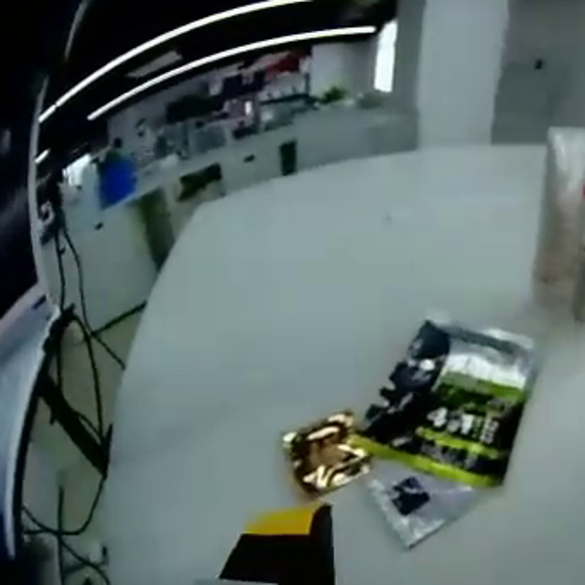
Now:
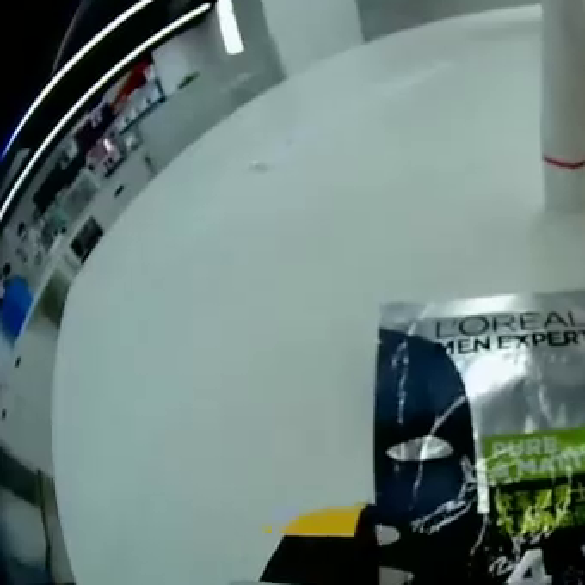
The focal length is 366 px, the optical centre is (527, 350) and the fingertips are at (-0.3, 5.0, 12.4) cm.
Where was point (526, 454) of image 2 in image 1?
[460, 380]
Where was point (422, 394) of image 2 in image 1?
[431, 347]
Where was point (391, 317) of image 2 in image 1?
[431, 318]
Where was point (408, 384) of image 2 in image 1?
[427, 342]
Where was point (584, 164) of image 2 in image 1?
[551, 280]
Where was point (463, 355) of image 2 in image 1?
[454, 341]
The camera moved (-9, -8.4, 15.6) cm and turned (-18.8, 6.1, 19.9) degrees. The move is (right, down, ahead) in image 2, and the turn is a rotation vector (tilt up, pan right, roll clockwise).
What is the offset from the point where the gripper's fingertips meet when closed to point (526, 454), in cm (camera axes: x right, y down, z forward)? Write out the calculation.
Match in image 1: (460, 380)
Lens distortion: small
Corrected for the turn = (460, 380) rotated by (18.8, -6.1, -19.9) degrees = (411, 289)
Parallax in y = 289 - 454 = -165 px
Pixels from centre = 289 - 350 = -61 px
Depth = (focal length * move down - pixels from centre * move ahead) / parallax = (366 * (-8.4) - (-61) * 15.6) / (-165) = (-3074.4 - (-951.6)) / (-165) = -2122.8 / (-165) = 12.9 cm
Right of the camera = (x - centre x) * depth / focal length = (526 - 527) * 12.9 / 366 = 0.0 cm
Down from the camera = (y - centre y) * depth / focal length = (454 - 350) * 12.9 / 366 = 3.7 cm
Offset = (right, down, depth) - fingertips = (0.0, 3.7, 12.9) - (-0.3, 5.0, 12.4) = (0.3, -1.3, 0.5) cm
Would the fingertips close on that exact spot? maybe
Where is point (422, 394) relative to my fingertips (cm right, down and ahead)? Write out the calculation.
Match in image 1: (431, 347)
Lens distortion: small
Corrected for the turn = (431, 347) rotated by (18.8, -6.1, -19.9) degrees = (367, 266)
Parallax in y = 266 - 394 = -128 px
Pixels from centre = 266 - 350 = -84 px
Depth = (focal length * move down - pixels from centre * move ahead) / parallax = (366 * (-8.4) - (-84) * 15.6) / (-128) = (-3074.4 - (-1310.4)) / (-128) = -1764 / (-128) = 13.8 cm
Right of the camera = (x - centre x) * depth / focal length = (422 - 527) * 13.8 / 366 = -4.0 cm
Down from the camera = (y - centre y) * depth / focal length = (394 - 350) * 13.8 / 366 = 1.7 cm
Offset = (right, down, depth) - fingertips = (-4.0, 1.7, 13.8) - (-0.3, 5.0, 12.4) = (-3.7, -3.3, 1.4) cm
Would the fingertips close on that exact spot? no
